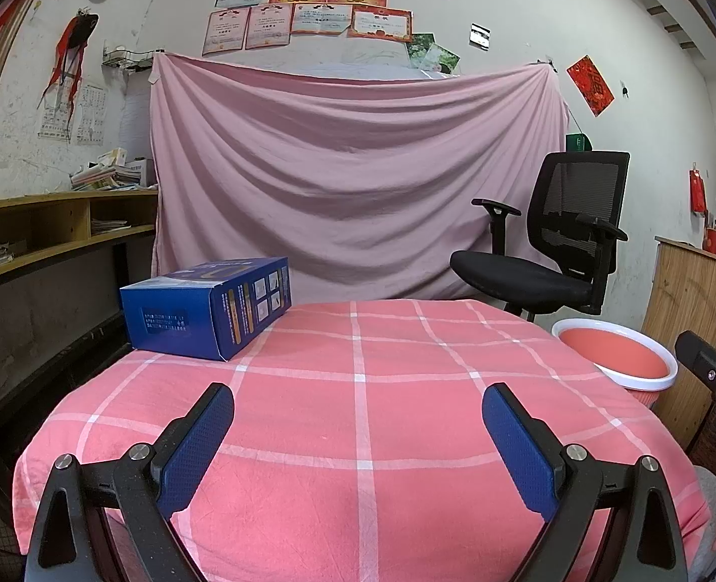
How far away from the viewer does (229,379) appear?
0.243 meters

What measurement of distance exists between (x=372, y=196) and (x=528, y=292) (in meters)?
0.698

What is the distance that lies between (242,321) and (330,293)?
3.031 ft

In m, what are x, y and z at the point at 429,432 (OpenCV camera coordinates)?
(0.051, 0.100, 0.199)

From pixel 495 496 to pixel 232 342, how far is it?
10.15 inches

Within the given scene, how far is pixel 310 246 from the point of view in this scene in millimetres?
1164

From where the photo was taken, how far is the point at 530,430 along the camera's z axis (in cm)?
7.4

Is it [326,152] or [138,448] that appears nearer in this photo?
[138,448]

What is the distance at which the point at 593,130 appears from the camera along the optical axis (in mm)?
1192

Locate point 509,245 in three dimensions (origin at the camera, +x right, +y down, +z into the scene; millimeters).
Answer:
(674, -207, 1253)

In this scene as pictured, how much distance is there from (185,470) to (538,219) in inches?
52.56

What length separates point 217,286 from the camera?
0.260 m

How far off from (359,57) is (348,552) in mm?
1465

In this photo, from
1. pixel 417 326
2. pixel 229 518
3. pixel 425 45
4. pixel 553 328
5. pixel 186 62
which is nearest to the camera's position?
pixel 229 518

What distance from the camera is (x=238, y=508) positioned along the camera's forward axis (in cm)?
12.5

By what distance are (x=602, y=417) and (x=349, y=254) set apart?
1067 mm

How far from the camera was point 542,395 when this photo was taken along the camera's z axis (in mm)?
232

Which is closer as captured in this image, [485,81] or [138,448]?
[138,448]

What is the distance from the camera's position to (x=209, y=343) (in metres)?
0.264

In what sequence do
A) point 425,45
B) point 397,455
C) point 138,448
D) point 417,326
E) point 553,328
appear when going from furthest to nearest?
point 425,45 → point 553,328 → point 417,326 → point 397,455 → point 138,448

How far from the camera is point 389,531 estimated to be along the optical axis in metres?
0.120

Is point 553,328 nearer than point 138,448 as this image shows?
No

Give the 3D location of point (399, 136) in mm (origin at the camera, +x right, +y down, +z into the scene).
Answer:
(169, -623, 1124)
